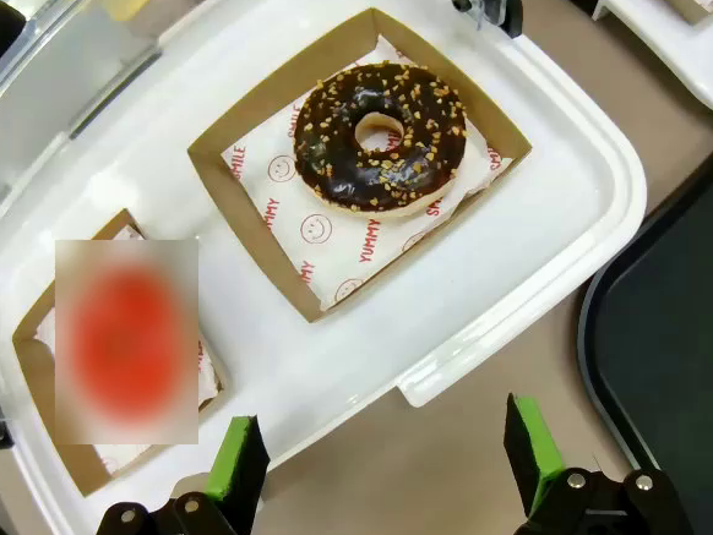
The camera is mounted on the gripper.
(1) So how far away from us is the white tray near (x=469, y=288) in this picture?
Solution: 227 mm
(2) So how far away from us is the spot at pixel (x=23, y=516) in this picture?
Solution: 269 mm
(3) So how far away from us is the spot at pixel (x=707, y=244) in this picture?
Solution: 210 mm
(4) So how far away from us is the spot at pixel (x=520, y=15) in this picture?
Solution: 206 mm
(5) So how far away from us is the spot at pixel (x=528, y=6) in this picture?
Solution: 256 mm
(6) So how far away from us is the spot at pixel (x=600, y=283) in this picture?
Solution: 216 mm
